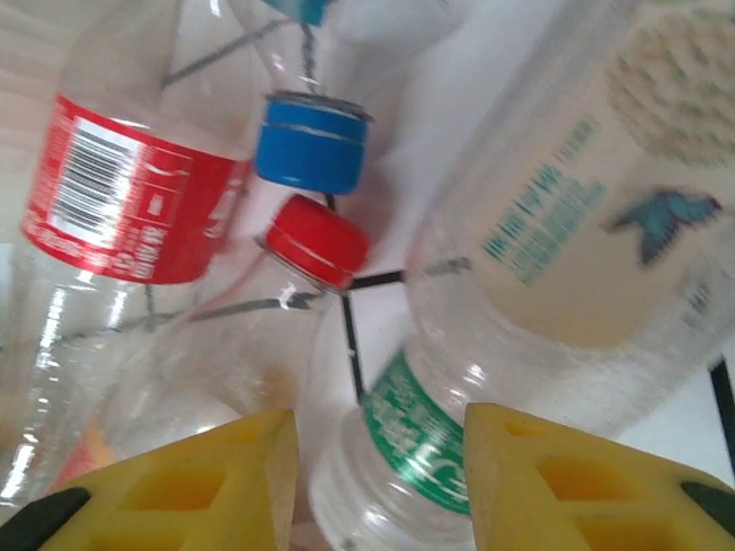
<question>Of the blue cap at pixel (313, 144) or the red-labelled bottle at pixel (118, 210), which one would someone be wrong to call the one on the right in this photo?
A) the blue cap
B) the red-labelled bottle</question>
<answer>B)</answer>
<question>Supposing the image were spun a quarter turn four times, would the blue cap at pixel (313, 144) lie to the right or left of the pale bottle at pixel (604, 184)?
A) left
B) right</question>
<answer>A)</answer>
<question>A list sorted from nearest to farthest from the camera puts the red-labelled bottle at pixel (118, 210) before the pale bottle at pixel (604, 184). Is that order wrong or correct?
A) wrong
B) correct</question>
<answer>A)</answer>
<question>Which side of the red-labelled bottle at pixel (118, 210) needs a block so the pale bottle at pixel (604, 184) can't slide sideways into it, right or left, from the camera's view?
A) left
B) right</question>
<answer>B)</answer>
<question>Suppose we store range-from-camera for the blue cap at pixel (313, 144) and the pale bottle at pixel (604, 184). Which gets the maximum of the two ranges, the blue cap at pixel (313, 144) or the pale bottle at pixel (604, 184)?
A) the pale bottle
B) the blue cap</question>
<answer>B)</answer>
